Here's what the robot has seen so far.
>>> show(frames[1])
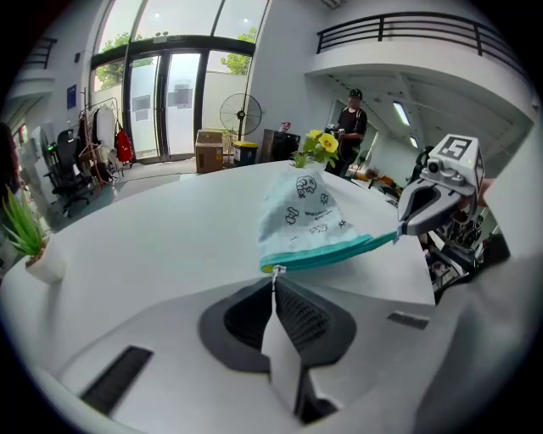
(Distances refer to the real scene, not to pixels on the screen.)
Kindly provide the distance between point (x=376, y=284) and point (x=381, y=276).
~2.2 cm
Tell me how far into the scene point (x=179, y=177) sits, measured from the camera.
~181.3 cm
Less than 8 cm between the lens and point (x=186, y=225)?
no
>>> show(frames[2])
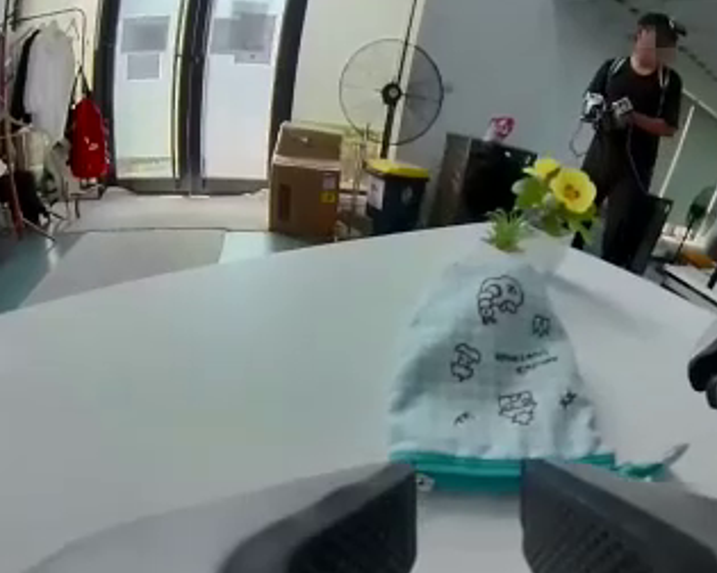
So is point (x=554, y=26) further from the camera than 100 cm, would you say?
yes
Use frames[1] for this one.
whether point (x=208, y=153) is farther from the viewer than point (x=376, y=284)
yes
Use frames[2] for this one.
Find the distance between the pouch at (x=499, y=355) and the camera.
~21.9 cm
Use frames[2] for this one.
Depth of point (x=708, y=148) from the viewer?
~301.5 cm
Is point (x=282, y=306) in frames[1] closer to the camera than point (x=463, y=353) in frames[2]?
yes
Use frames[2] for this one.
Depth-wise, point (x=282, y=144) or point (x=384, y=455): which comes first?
point (x=384, y=455)
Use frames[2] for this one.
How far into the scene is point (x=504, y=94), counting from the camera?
~259.8 cm
